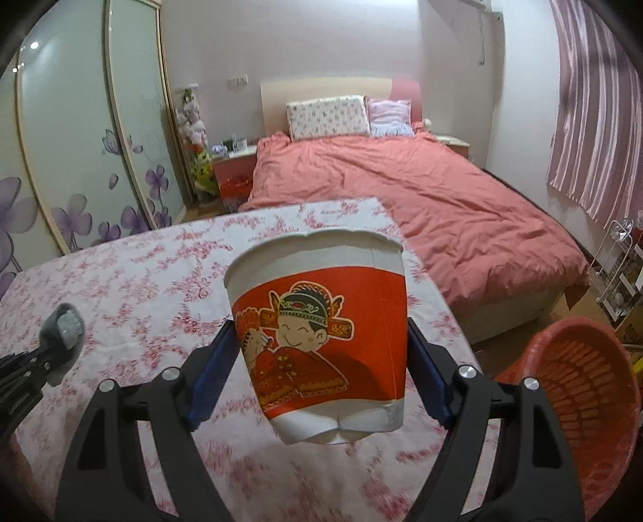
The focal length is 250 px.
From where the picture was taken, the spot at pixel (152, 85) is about one thousand two hundred eighty-three millimetres away.
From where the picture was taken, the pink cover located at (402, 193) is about one thousand six millimetres away.
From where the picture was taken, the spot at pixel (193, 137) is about one thousand seven hundred thirty-six millimetres away.
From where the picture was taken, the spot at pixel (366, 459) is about one hundred twenty-three millimetres away.
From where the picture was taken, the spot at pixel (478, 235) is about seven hundred three millimetres away.
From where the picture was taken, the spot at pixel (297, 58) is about one thousand five hundred ninety-one millimetres away.
